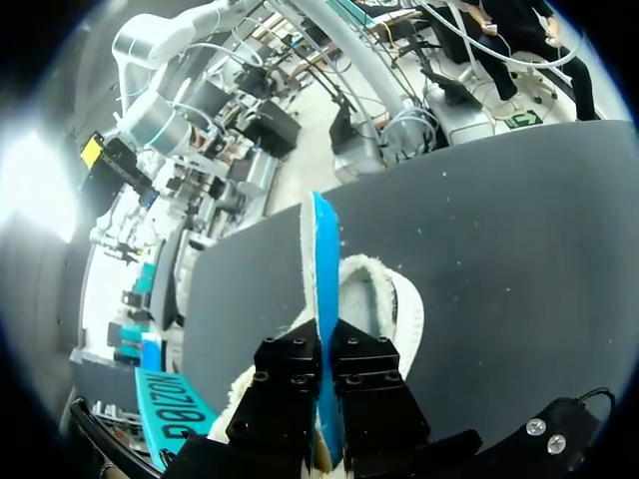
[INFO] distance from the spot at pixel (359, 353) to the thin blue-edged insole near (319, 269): 4 cm.
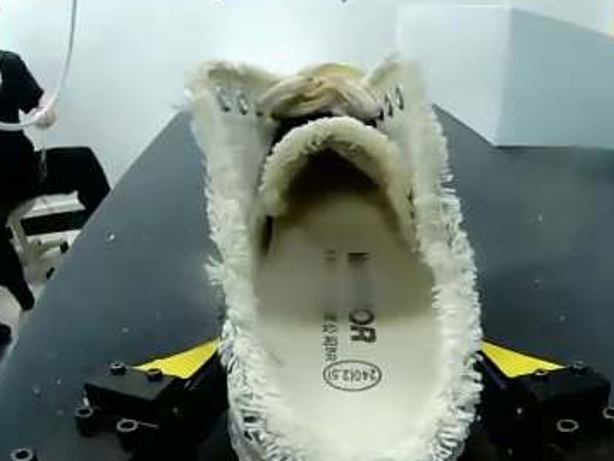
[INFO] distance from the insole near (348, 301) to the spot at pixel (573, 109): 35 cm.
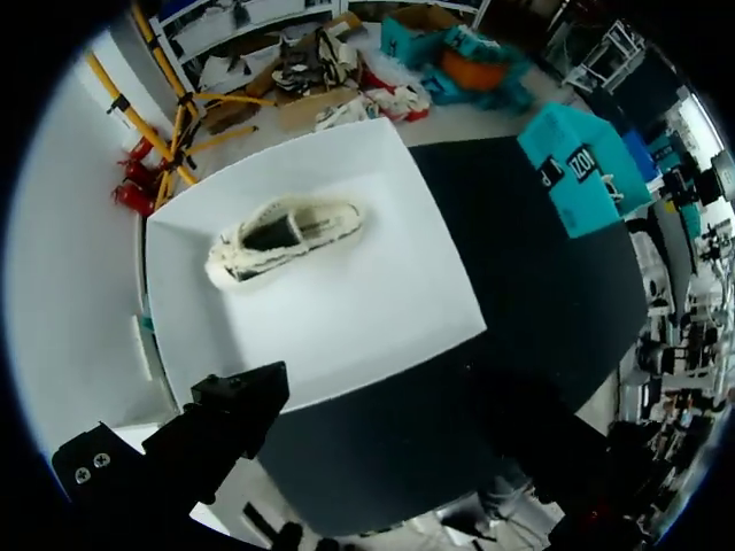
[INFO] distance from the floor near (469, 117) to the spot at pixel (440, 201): 159 cm.
